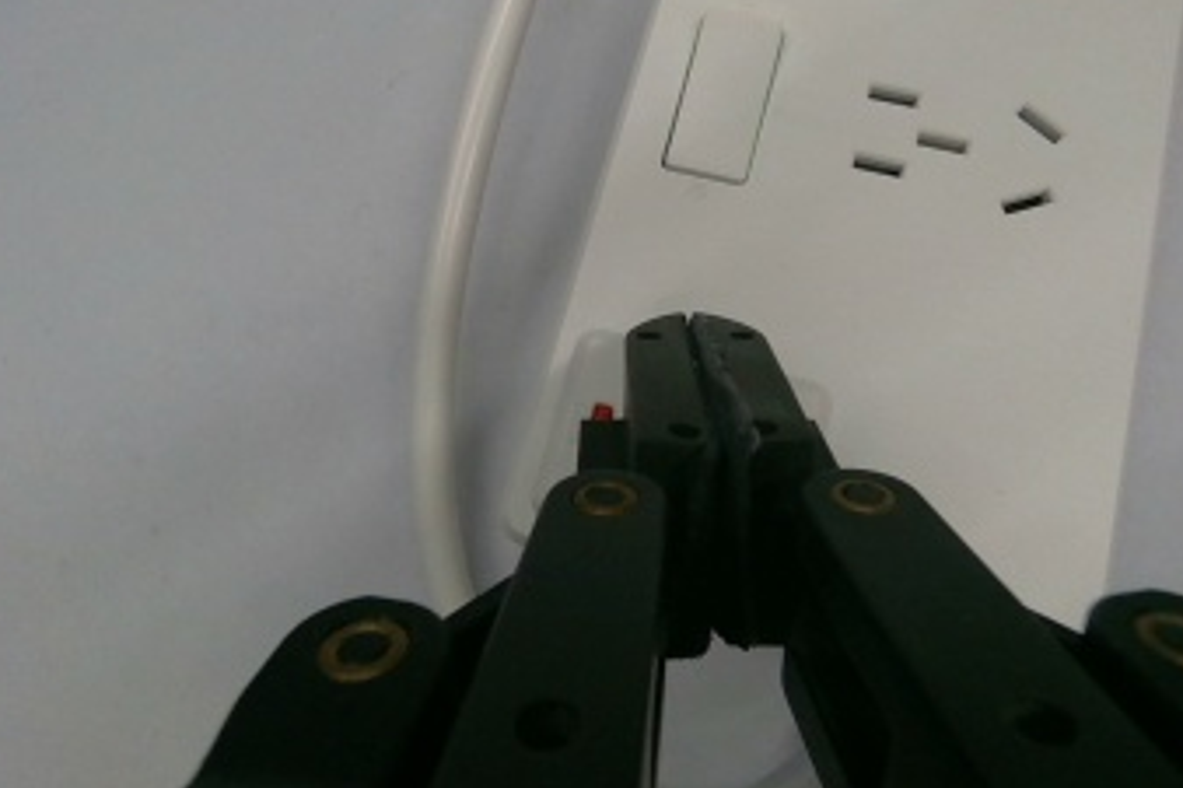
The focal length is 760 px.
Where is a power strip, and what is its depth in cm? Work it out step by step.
Position in the image: (887, 162)
Edge pixels: (599, 203), (1141, 292)
Apparent span = sqrt((1141 - 599)^2 + (292 - 203)^2) = 549 px
Physical span: about 8.2 cm
Distance = focal length * physical span / apparent span = 760 * 8.2 / 549 = 11.4 cm
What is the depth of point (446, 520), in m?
0.12
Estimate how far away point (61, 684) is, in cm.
13.2
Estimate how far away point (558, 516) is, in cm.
7.0
